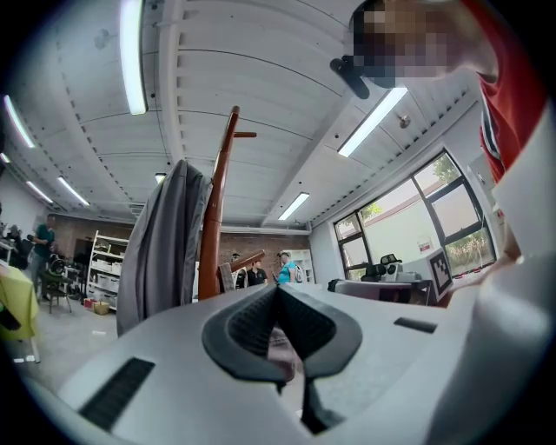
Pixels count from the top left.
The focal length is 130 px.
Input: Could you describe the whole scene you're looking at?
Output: I'm in a bright indoor room with a white ceiling, long strip lights and a brick wall at the back. A grey cloth hangs by a brown wooden stand in front of me, and a person in red leans in at the upper right. Farther back there are several people, white shelves on the left and a large window on the right.
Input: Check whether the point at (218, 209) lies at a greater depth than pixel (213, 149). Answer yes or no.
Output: No
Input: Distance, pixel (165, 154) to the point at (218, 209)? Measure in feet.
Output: 7.7 feet
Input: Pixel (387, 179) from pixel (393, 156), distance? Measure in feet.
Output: 1.7 feet
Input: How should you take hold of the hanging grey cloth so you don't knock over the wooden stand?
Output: Pinch the fabric and lift gently
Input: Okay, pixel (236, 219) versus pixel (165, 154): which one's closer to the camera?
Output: Pixel (165, 154)
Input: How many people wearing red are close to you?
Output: There is one person in red close to me.
